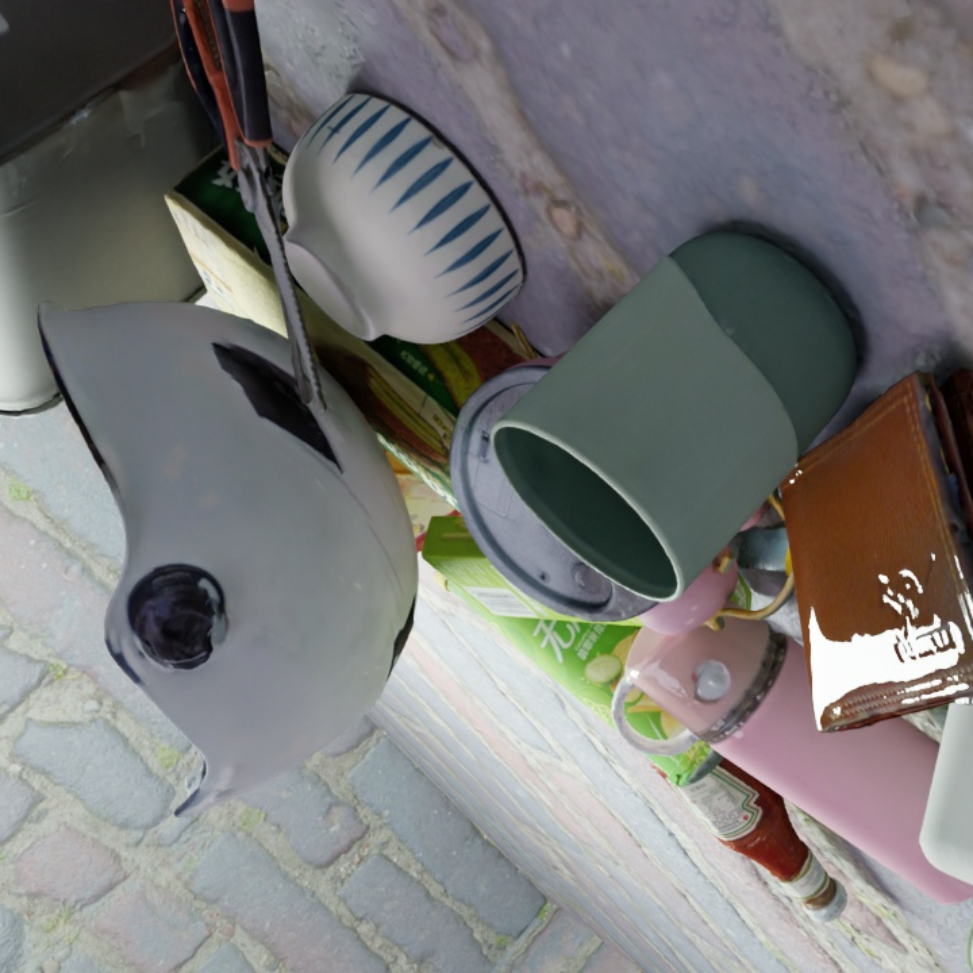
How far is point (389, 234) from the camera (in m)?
0.523
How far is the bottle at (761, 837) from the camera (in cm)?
89.7
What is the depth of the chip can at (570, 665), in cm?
80.9
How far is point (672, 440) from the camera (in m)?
0.388
